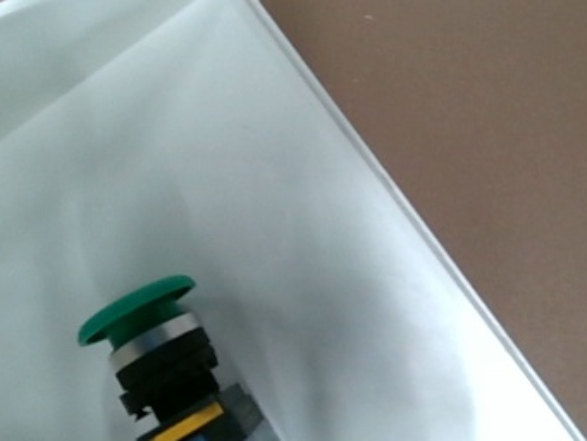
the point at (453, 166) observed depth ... 0.301 meters
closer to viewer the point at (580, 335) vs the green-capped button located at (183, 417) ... the green-capped button located at (183, 417)
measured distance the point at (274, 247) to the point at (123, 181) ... 0.058 meters
